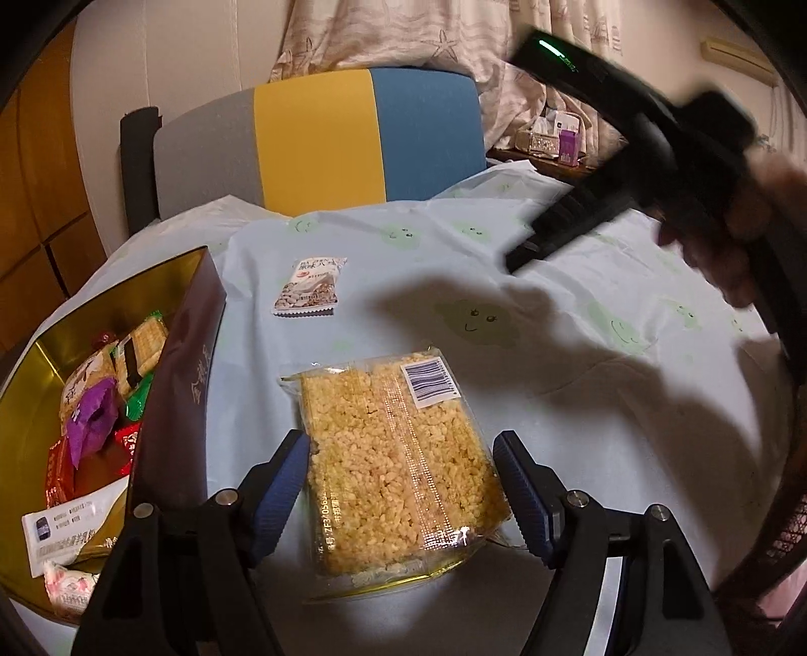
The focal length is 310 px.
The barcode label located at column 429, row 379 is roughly 2.0 centimeters across.
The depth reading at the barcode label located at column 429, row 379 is 13.7 centimeters.
